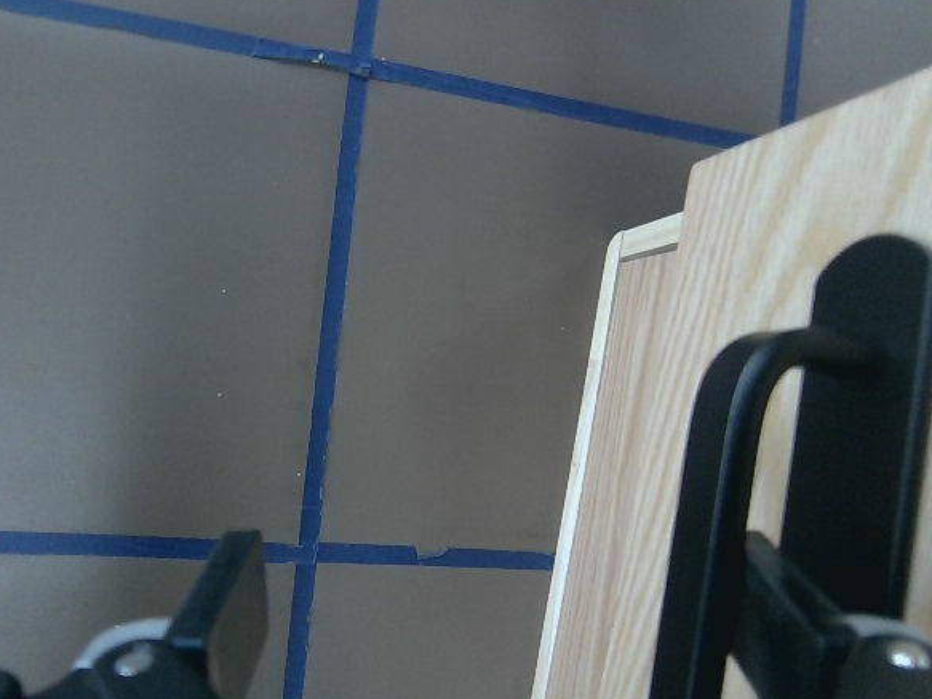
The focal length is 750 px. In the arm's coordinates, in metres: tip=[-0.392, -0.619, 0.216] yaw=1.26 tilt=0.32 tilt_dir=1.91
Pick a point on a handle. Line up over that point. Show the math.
Handle: pixel (702, 552)
Where the gripper would land: (354, 446)
Offset right in the image ~ 0.029 m
Offset up in the image ~ 0.006 m, ignoring height (the point only appears below the landing spot because of the viewpoint)
Image right, in the arm's axes = (cos(yaw), sin(yaw)) = (cos(1.26), sin(1.26)) = (0.306, 0.952)
Image up, in the arm's axes = (-sin(yaw), cos(yaw)) = (-0.952, 0.306)
Move = offset right * image right + offset up * image up = 0.029 * (0.306, 0.952) + 0.006 * (-0.952, 0.306) = (0.003, 0.029) m
Target = tip + move = (-0.392, -0.619) + (0.003, 0.029) = (-0.389, -0.590) m
Distance to move = sqrt(0.003**2 + 0.029**2) = 0.029 m
Lined up before moving (within 0.02 m)? 0.029 >= 0.02, so no
